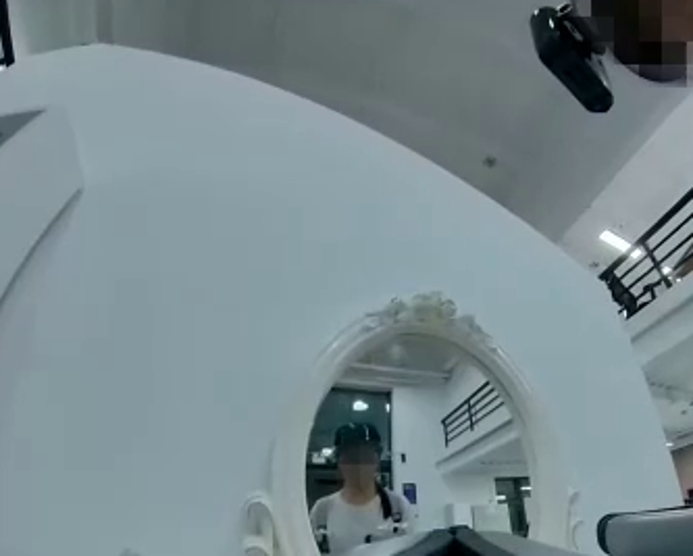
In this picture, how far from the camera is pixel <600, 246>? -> roughly 407.1 cm
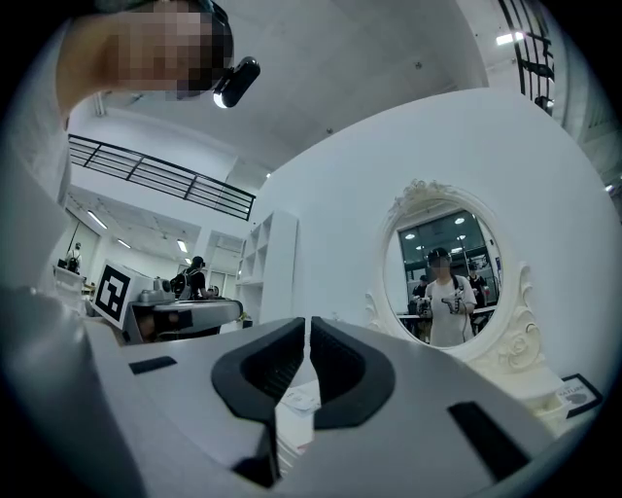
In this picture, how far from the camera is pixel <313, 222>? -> roughly 114.5 cm
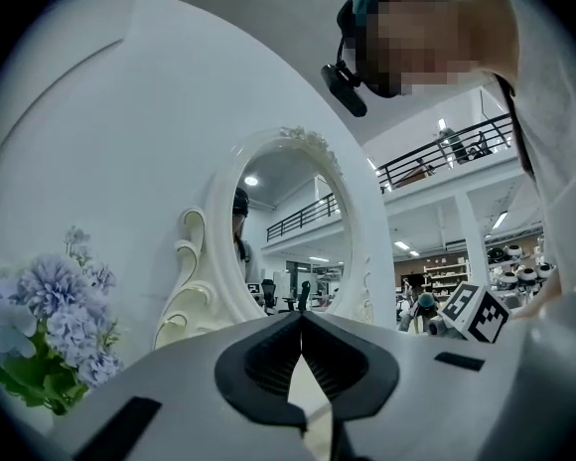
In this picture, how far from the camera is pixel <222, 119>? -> roughly 34.6 cm
